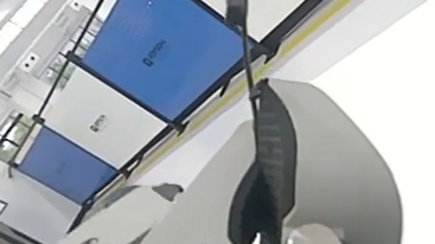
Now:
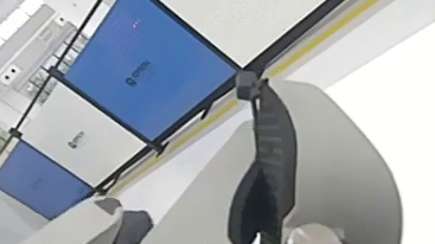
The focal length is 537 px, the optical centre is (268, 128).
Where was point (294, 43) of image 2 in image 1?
[310, 13]
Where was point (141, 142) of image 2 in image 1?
[162, 122]
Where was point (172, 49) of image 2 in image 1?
[187, 26]
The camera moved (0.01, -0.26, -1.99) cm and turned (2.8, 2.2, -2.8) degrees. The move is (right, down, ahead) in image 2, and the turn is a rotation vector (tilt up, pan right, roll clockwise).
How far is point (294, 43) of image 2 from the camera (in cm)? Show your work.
Same point in image 1: (310, 13)
Lens distortion: small
Without the rotation = (310, 13) rotated by (-2.8, -2.2, 2.8) degrees = (294, 42)
Parallax in y = 42 - 43 = -1 px, too small to triangulate
Depth ≈ 311.7 cm
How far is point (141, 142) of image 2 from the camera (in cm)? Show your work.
Same point in image 1: (162, 122)
Lens distortion: small
Without the rotation = (162, 122) rotated by (-2.8, -2.2, 2.8) degrees = (140, 143)
Parallax in x = 140 - 141 = -1 px, too small to triangulate
Depth ≈ 415.1 cm
